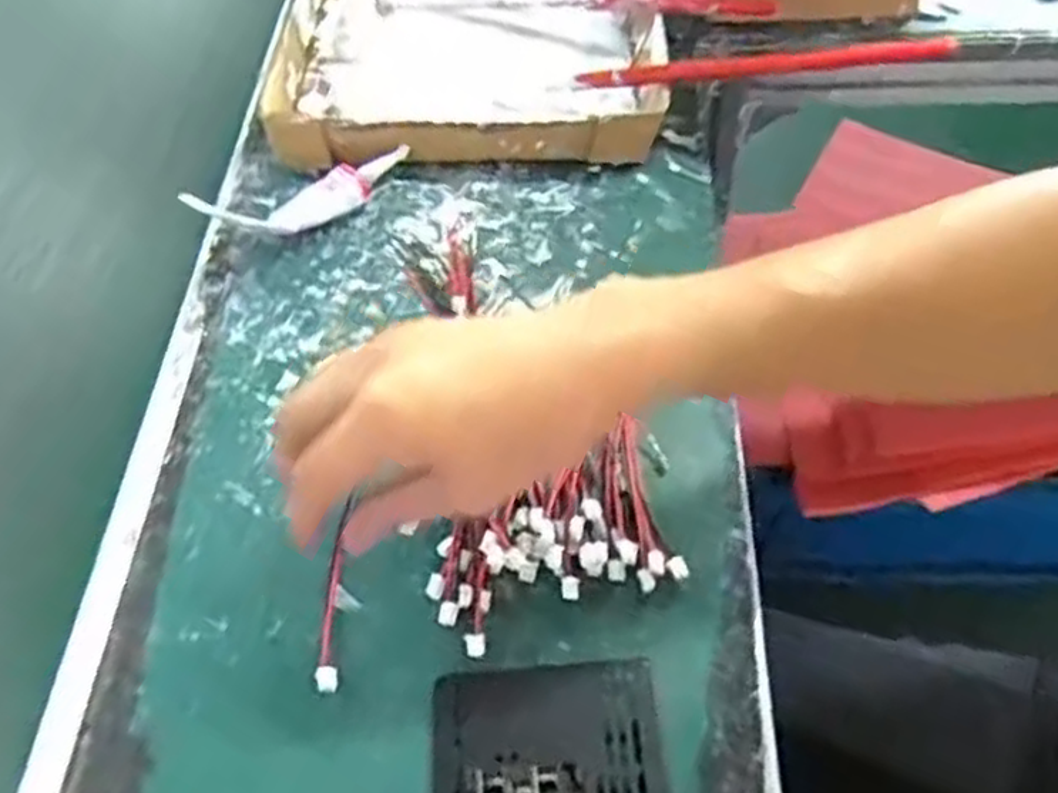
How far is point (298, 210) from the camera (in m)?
0.509
